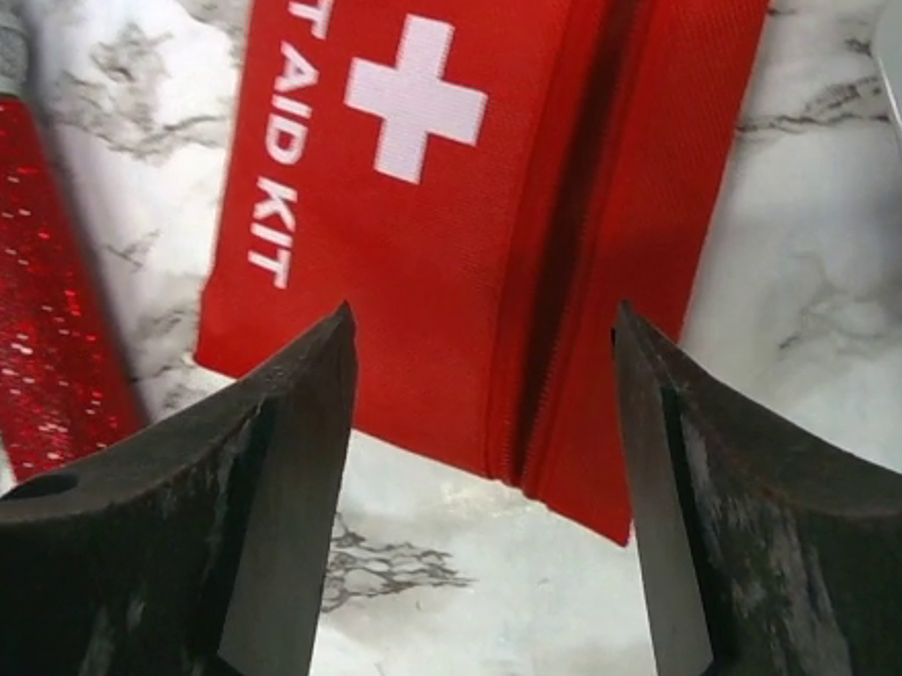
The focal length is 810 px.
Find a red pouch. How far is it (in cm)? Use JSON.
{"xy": [507, 17], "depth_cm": 17.0}
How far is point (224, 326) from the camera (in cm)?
22.4
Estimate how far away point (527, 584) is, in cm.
22.2
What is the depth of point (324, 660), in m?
0.26
